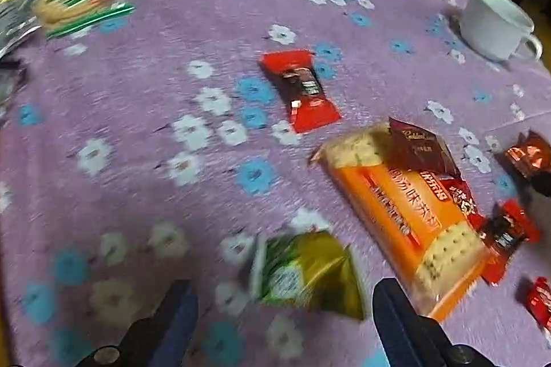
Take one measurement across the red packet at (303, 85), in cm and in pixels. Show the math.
True size ≈ 2.7 cm
Opposite edges: (282, 96), (318, 79)
Size in the image = √((318 − 282)² + (96 − 79)²) = 40 px
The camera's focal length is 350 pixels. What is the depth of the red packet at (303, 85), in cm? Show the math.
Depth = focal length × true size / size in the image = 350 × 2.7 / 40 = 23.6 cm
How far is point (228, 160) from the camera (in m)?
0.20
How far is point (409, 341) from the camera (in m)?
0.08
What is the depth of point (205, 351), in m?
0.15
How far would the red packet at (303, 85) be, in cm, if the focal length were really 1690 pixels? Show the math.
Depth = focal length × true size / size in the image = 1690 × 2.7 / 40 = 114.1 cm
